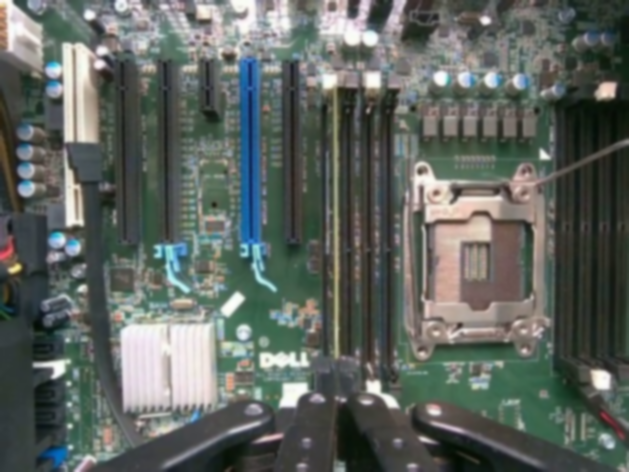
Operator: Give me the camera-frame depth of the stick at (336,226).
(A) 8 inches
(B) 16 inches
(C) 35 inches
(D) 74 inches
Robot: A
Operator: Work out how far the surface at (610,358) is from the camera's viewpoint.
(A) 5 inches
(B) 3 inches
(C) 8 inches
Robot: C
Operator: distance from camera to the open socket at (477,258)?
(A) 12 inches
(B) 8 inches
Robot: B
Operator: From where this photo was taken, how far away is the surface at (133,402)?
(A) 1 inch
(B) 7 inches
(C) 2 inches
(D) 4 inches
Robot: B
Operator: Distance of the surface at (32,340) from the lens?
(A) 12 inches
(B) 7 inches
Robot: B
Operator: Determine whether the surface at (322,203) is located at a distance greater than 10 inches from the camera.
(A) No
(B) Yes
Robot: A
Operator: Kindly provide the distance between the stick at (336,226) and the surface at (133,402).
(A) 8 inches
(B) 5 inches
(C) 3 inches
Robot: B
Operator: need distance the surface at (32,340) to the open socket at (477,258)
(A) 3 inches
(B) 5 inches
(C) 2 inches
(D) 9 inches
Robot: D
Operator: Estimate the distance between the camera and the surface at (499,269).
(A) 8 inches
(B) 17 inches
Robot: A
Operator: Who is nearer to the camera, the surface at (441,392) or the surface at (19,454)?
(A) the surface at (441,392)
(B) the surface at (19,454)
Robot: B
